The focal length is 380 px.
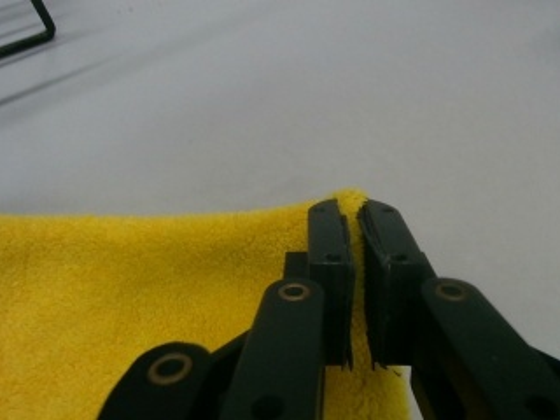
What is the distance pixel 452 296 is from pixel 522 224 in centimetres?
11.3

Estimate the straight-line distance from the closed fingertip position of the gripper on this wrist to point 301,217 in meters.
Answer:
0.03

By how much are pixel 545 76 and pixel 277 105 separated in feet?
0.50

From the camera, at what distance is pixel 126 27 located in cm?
20.0

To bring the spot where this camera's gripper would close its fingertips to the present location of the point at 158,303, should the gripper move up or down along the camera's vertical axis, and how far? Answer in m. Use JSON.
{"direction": "down", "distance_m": 0.021}

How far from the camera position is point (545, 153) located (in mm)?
173

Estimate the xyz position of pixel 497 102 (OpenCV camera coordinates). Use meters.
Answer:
(0.113, -0.056, 0.187)

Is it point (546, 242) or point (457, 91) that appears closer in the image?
point (546, 242)

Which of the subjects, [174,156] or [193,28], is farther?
[193,28]

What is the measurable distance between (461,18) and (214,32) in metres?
0.14

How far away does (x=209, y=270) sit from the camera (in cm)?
12.6

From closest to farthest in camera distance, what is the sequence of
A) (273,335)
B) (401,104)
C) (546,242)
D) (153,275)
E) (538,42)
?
(273,335) → (153,275) → (546,242) → (401,104) → (538,42)

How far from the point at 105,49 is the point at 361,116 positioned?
0.421 feet

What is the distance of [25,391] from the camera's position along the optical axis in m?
0.10

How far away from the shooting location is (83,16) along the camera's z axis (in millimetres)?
201

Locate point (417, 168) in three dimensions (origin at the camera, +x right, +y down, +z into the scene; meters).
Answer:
(0.062, -0.019, 0.166)

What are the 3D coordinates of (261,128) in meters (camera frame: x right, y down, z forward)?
(-0.008, -0.037, 0.173)

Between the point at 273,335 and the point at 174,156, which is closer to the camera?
the point at 273,335

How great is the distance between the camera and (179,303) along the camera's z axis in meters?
0.12

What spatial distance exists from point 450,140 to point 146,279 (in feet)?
0.47

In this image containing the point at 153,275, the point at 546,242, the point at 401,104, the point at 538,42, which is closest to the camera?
the point at 153,275

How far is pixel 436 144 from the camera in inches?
6.80

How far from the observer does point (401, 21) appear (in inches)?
8.37

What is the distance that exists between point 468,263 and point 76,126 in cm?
17.4

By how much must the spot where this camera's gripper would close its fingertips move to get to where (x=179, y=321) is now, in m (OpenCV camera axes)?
(-0.049, 0.025, 0.003)

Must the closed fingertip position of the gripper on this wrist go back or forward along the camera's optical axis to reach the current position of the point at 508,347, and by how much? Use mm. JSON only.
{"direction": "back", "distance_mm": 58}

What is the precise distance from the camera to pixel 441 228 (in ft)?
0.50
